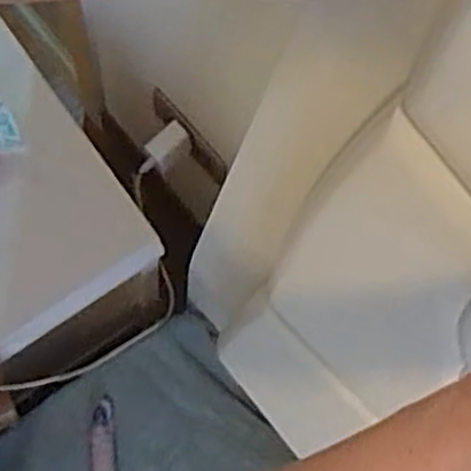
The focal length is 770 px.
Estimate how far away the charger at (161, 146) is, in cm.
102.5
